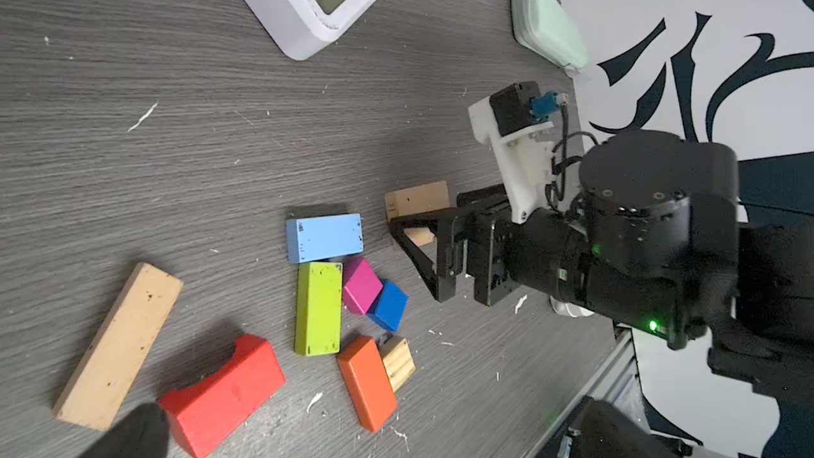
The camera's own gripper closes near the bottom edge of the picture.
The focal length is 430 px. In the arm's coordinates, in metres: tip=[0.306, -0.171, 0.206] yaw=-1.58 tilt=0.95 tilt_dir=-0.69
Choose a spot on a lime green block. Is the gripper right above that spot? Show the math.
Lime green block: pixel (317, 330)
Going straight down, the gripper lands at: (136, 348)
Gap right in the image ≈ 0.116 m
Gap up in the image ≈ 0.001 m
Image right, in the arm's axes = (cos(yaw), sin(yaw)) = (cos(-1.58), sin(-1.58)) = (-0.009, -1.000)
Image up, in the arm's axes = (-sin(yaw), cos(yaw)) = (1.000, -0.009)
Move = gap right × image right + gap up × image up = 0.116 × (-0.009, -1.000) + 0.001 × (1.000, -0.009) = (0.000, -0.116) m
Goal = tip + move = (0.306, -0.171) + (0.000, -0.116) = (0.306, -0.287) m
Distance to move = √(0.000² + (-0.116)²) = 0.116 m
Lined up (within 0.02 m)? 0.116 ≥ 0.02, so no
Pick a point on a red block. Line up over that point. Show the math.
Red block: pixel (211, 407)
Going straight down, the gripper lands at: (136, 348)
Gap right in the image ≈ 0.037 m
Gap up in the image ≈ -0.030 m
Image right, in the arm's axes = (cos(yaw), sin(yaw)) = (cos(-1.58), sin(-1.58)) = (-0.009, -1.000)
Image up, in the arm's axes = (-sin(yaw), cos(yaw)) = (1.000, -0.009)
Move = gap right × image right + gap up × image up = 0.037 × (-0.009, -1.000) + (-0.030) × (1.000, -0.009) = (-0.030, -0.037) m
Goal = tip + move = (0.306, -0.171) + (-0.030, -0.037) = (0.276, -0.208) m
Distance to move = √((-0.030)² + (-0.037)²) = 0.048 m
Lined up before the move (within 0.02 m)? 0.048 ≥ 0.02, so no
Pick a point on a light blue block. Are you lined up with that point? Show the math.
Light blue block: pixel (317, 237)
Going straight down, the gripper lands at: (136, 348)
Gap right in the image ≈ 0.112 m
Gap up in the image ≈ 0.062 m
Image right, in the arm's axes = (cos(yaw), sin(yaw)) = (cos(-1.58), sin(-1.58)) = (-0.009, -1.000)
Image up, in the arm's axes = (-sin(yaw), cos(yaw)) = (1.000, -0.009)
Move = gap right × image right + gap up × image up = 0.112 × (-0.009, -1.000) + 0.062 × (1.000, -0.009) = (0.061, -0.113) m
Goal = tip + move = (0.306, -0.171) + (0.061, -0.113) = (0.367, -0.284) m
Distance to move = √(0.061² + (-0.113)²) = 0.128 m
Lined up (within 0.02 m)? 0.128 ≥ 0.02, so no
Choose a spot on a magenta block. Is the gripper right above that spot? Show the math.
Magenta block: pixel (360, 279)
Going straight down, the gripper lands at: (136, 348)
Gap right in the image ≈ 0.156 m
Gap up in the image ≈ 0.034 m
Image right, in the arm's axes = (cos(yaw), sin(yaw)) = (cos(-1.58), sin(-1.58)) = (-0.009, -1.000)
Image up, in the arm's axes = (-sin(yaw), cos(yaw)) = (1.000, -0.009)
Move = gap right × image right + gap up × image up = 0.156 × (-0.009, -1.000) + 0.034 × (1.000, -0.009) = (0.033, -0.156) m
Goal = tip + move = (0.306, -0.171) + (0.033, -0.156) = (0.339, -0.327) m
Distance to move = √(0.033² + (-0.156)²) = 0.159 m
Lined up (within 0.02 m)? 0.159 ≥ 0.02, so no
